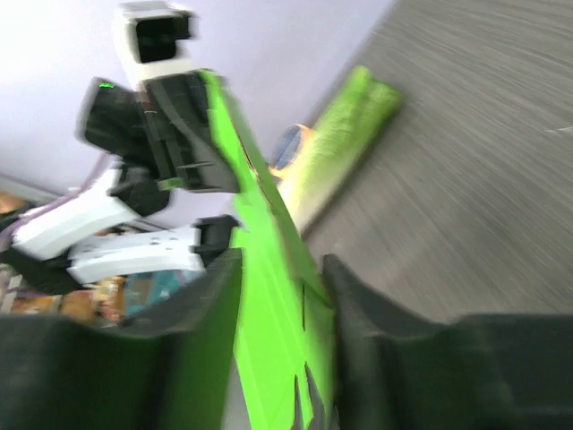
From where this photo was taken, how far away is pixel (216, 55)?
26.5 inches
Of pixel (521, 35) and pixel (72, 257), which lies nearer to the camera?
pixel (521, 35)
Is pixel (402, 103) nearer to the point the photo was taken from than pixel (500, 15)?
no
depth of pixel (343, 386)
3.5 inches
How far is pixel (406, 158) from where the picture was taken?
18.1 inches
Pixel (521, 35) from pixel (343, 386), distance?
17.8 inches
